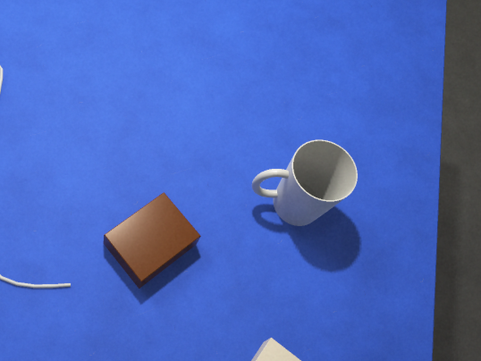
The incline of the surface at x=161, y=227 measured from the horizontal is 0 degrees.
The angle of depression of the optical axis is 62 degrees.
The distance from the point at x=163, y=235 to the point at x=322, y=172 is 22 centimeters.
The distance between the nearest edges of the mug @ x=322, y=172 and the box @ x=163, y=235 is 9 centimeters.
